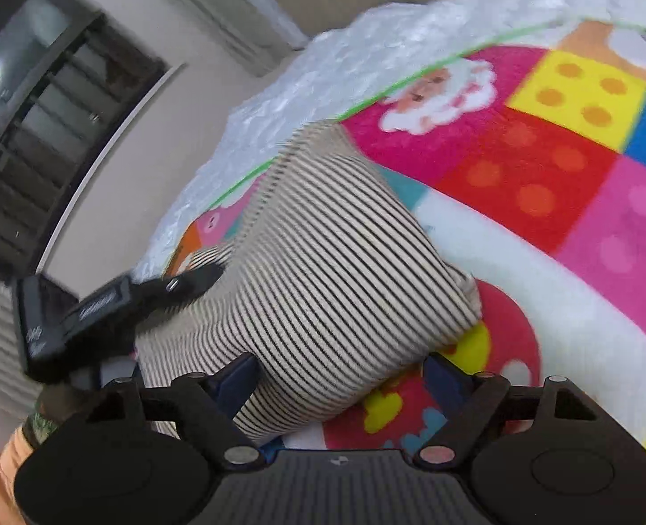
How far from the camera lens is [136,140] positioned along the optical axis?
1285 millimetres

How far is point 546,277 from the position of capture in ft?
0.454

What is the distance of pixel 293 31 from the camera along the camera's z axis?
1.259 meters

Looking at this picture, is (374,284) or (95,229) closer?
(374,284)

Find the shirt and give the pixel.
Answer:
(335, 263)

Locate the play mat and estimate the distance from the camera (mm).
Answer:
(580, 192), 143 mm

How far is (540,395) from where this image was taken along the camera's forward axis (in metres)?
0.074

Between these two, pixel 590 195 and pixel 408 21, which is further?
pixel 408 21

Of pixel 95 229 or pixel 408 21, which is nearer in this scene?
pixel 408 21

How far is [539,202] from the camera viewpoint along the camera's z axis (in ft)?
0.521

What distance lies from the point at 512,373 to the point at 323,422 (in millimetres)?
107

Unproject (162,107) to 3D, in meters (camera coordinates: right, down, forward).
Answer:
(-0.758, -0.731, 1.306)

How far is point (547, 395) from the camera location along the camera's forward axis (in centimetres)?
6.8

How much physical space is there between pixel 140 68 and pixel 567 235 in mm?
1749

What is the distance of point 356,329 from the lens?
126mm

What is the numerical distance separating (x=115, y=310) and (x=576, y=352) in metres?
0.252

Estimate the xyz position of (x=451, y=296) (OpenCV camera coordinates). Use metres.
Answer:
(0.046, 0.012, 0.114)

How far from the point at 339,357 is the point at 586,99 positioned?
24.3 cm

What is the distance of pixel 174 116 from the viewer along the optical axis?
135.5 cm
